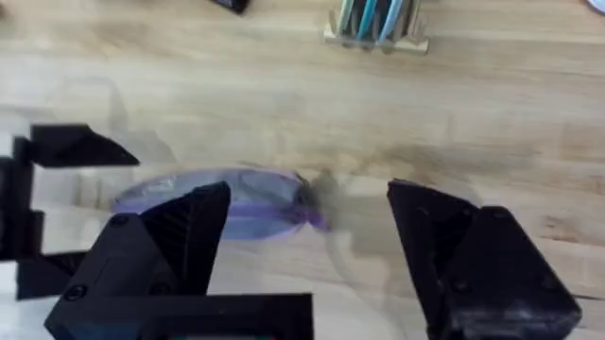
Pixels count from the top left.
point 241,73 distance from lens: 46.3 centimeters.
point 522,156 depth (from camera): 39.6 centimeters.
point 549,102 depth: 39.6 centimeters.
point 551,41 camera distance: 40.0 centimeters.
